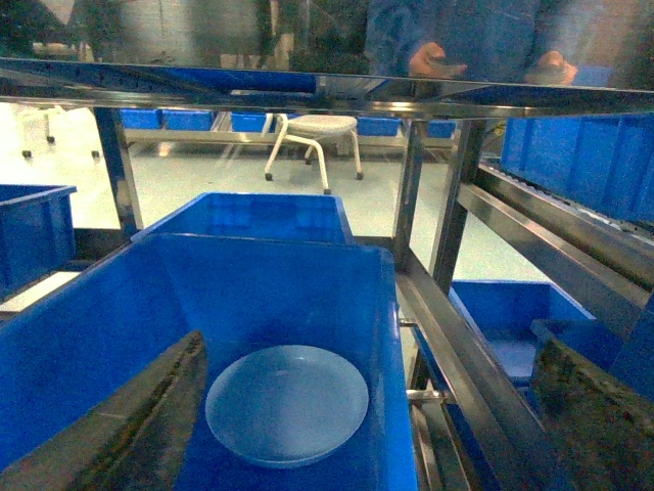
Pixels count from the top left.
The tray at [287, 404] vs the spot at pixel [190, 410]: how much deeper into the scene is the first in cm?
40 centimetres
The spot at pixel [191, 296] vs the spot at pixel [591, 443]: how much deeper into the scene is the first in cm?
50 centimetres
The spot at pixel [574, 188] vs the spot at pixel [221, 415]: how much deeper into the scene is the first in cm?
25 centimetres
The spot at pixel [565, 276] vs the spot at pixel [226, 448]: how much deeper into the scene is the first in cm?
11 centimetres
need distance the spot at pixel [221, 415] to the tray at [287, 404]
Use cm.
8 centimetres
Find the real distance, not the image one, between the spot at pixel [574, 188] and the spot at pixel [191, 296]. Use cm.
66 centimetres
